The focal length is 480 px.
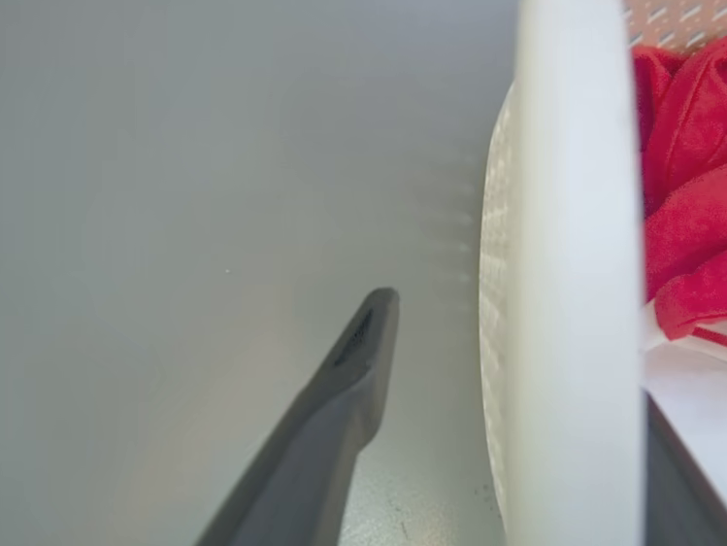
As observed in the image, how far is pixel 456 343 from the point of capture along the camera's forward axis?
20.2 cm

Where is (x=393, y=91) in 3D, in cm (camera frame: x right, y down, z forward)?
(1.3, -7.9, 20.7)

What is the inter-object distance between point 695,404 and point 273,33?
0.222 metres

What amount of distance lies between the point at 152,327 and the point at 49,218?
0.065 metres

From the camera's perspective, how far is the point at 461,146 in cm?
19.8

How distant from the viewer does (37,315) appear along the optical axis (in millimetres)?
228

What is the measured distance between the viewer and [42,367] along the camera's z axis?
0.747 ft

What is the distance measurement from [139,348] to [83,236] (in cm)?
5.4

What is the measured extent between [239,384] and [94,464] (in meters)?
0.072

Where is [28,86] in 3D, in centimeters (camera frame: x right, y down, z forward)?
(-14.2, -8.0, 22.6)

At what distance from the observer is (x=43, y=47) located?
225 mm

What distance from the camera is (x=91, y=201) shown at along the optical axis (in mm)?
225

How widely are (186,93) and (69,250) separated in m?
0.084

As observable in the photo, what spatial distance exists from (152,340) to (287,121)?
0.364 ft

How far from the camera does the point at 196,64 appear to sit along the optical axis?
0.725 feet

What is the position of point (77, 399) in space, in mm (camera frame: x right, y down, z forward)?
(-122, 55, 226)

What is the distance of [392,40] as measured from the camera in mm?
208

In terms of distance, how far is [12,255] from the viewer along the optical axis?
0.749 ft
